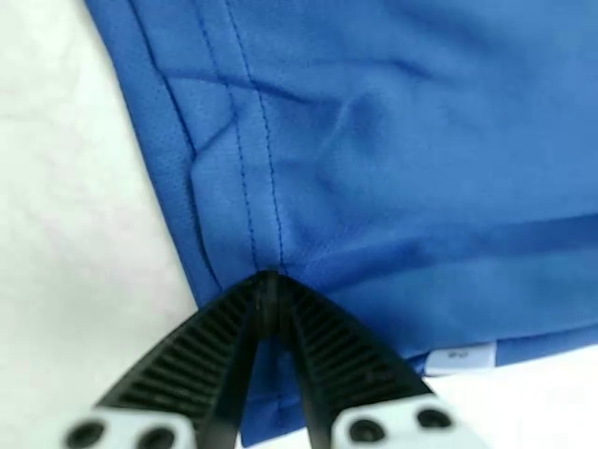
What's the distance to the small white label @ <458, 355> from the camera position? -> approximately 13.5 cm
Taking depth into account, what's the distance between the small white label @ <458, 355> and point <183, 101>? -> approximately 11.3 cm
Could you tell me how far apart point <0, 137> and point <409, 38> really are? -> approximately 11.8 cm
